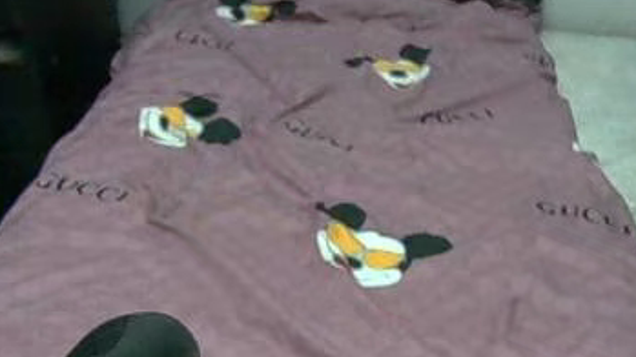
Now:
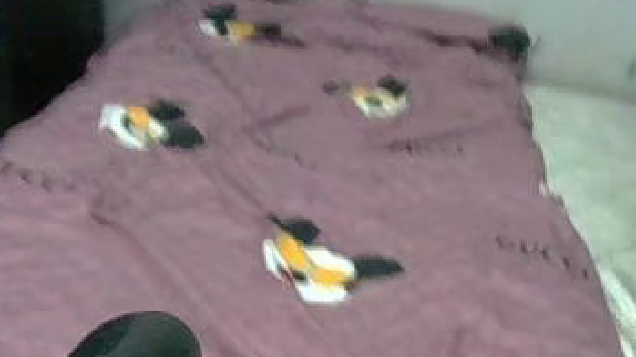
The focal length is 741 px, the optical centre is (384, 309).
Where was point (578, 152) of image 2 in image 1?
[604, 101]
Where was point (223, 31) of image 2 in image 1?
[240, 16]
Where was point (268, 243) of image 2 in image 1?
[320, 232]
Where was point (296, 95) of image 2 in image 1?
[321, 75]
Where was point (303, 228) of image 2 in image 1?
[350, 213]
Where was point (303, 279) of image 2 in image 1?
[359, 265]
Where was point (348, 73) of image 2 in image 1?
[369, 45]
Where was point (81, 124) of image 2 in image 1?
[121, 130]
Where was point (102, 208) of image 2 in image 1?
[158, 213]
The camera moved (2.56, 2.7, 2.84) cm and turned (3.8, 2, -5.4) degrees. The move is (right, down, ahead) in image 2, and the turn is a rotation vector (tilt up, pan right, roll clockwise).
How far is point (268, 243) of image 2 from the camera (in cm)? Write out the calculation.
In image 1: (320, 232)
Lens distortion: small
With the camera's turn undone = (320, 232) rotated by (-3.8, -2, 5.4) degrees = (299, 274)
Disparity in x = 299 - 268 = 31 px
Pixels from centre = 299 - 384 = -85 px
Depth = (focal length * move right - pixels from centre * move ahead) / disparity = (741 * 2.56 - (-85) * 2.84) / 31 = (1896.96 - (-241.4)) / 31 = 2138.36 / 31 = 69.0 cm
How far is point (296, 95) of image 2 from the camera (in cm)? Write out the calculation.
In image 1: (321, 75)
Lens distortion: small
With the camera's turn undone = (321, 75) rotated by (-3.8, -2, 5.4) degrees = (316, 121)
Disparity in y = 121 - 95 = 26 px
Pixels from centre = 121 - 309 = -188 px
Depth = (focal length * move down - pixels from centre * move ahead) / disparity = (741 * 2.7 - (-188) * 2.84) / 26 = (2000.7 - (-533.92)) / 26 = 2534.62 / 26 = 97.5 cm
